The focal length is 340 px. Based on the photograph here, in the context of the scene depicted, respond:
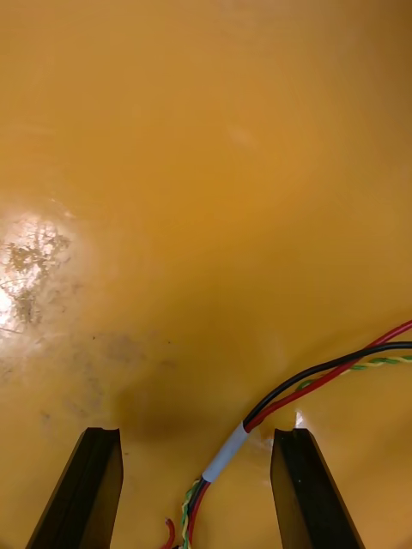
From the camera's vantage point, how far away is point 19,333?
0.098 metres

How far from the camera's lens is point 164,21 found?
7.3 cm

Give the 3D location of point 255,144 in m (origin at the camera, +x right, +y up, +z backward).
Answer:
(0.013, 0.031, -0.080)

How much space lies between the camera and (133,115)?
3.11 inches

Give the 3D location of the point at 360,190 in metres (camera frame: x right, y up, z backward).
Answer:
(0.040, 0.021, -0.083)

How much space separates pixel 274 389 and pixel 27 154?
0.093m

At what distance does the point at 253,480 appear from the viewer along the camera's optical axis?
11.4 cm

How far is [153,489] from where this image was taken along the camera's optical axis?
0.116 m

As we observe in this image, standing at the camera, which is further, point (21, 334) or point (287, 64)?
point (21, 334)

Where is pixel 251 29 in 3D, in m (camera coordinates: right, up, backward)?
(0.011, 0.053, -0.073)

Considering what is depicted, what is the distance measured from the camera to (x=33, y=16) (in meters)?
0.073

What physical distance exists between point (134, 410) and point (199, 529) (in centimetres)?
5.7

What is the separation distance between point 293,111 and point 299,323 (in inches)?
2.15

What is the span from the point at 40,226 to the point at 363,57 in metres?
0.086

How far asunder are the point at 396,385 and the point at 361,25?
0.095 m

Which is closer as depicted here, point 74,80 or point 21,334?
point 74,80

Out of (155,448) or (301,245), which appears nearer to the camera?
(301,245)

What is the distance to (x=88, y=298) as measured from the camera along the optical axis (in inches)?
3.70

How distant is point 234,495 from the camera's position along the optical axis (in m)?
0.116

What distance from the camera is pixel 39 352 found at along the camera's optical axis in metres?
0.100

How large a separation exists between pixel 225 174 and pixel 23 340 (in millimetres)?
75
